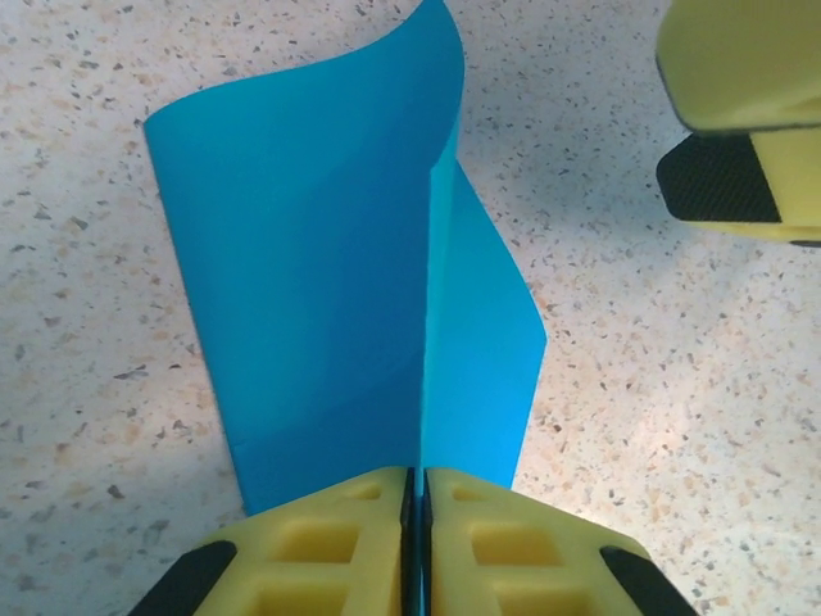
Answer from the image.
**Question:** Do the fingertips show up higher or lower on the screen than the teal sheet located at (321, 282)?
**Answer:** lower

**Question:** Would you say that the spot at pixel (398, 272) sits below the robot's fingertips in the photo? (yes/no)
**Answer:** no

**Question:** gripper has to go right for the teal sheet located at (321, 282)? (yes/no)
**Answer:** no

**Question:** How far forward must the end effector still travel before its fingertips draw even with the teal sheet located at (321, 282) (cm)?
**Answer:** 5.7 cm

